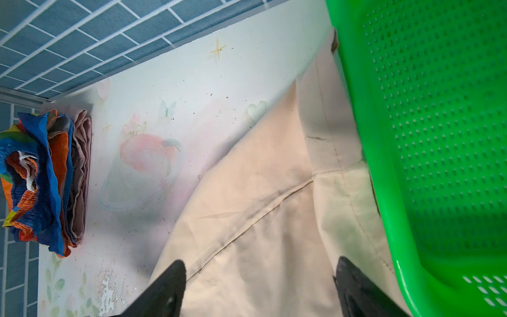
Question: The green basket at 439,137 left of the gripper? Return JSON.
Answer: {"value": false}

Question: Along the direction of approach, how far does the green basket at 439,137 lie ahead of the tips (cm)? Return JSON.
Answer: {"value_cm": 12.7}

